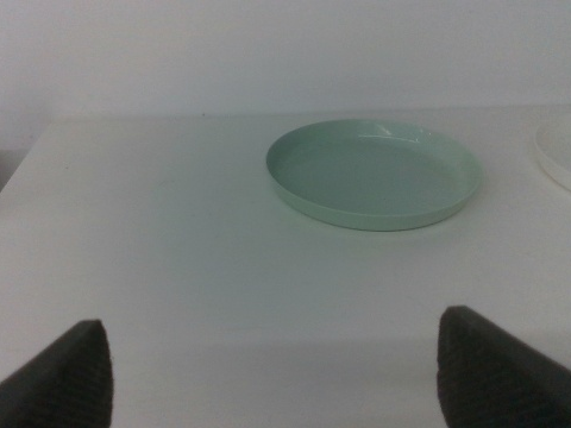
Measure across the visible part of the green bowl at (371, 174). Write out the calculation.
Physical size ≈ 18.3 cm
Edges: (271, 175), (481, 175)
Size in pixels = 481 − 271 = 210 px
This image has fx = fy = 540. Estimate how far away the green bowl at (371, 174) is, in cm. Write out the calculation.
Depth = focal length × physical size ÷ size in pixels = 540 × 18.3 ÷ 210 = 47.1 cm
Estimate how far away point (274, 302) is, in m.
0.35
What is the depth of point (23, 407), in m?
0.08
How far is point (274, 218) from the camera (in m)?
0.44
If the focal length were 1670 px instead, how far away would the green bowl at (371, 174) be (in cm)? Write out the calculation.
Depth = focal length × physical size ÷ size in pixels = 1670 × 18.3 ÷ 210 = 145.5 cm
